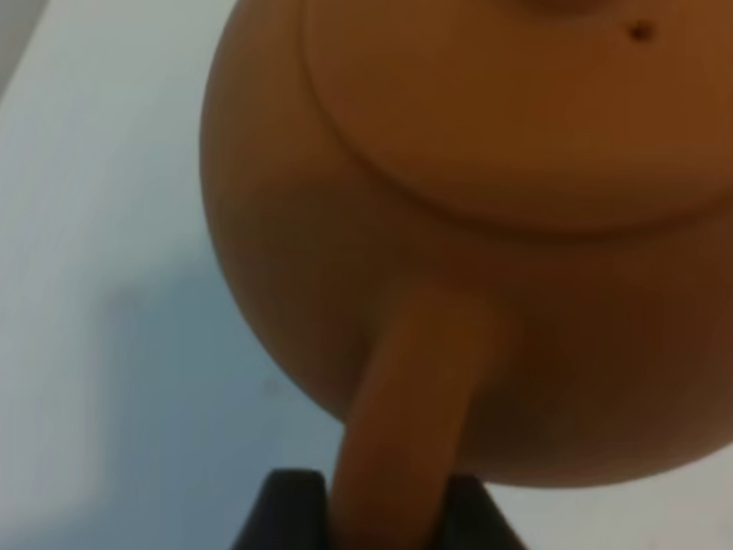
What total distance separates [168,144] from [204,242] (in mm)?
29

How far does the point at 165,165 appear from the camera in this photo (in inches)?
10.92

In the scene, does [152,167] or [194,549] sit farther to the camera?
[152,167]

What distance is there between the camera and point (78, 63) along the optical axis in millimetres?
296

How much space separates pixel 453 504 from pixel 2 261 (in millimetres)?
203

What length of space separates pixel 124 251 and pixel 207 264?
0.023 metres

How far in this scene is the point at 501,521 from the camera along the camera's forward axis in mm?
107

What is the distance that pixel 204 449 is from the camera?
0.825 feet

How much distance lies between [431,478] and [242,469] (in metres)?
0.153

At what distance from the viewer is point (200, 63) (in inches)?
11.15

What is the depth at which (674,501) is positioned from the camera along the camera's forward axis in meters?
0.219

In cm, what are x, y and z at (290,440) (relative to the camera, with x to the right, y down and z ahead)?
(-1.7, 3.6, 24.6)

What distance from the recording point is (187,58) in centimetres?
28.5

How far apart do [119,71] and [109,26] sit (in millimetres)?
14

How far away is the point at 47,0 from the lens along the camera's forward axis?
336mm

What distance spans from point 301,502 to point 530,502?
12.7 cm

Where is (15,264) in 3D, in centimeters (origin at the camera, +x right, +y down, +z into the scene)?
(-8.8, -0.3, 28.2)

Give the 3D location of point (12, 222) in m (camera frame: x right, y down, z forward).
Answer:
(-0.091, -0.014, 0.287)

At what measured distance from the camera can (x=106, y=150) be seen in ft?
0.933
